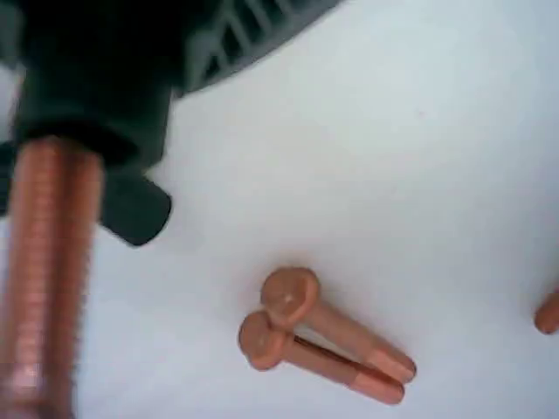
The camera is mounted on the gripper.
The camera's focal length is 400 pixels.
What is the true 3D distance from the spot at (x=394, y=403) to the spot at (x=552, y=390), in cm? Just the number.
7.6
Depth estimate for the spot at (x=394, y=403), please. (in cm) Just the number.
17.8
Need depth of the spot at (x=552, y=390) from the camera. (in cm) Just the number.
18.3
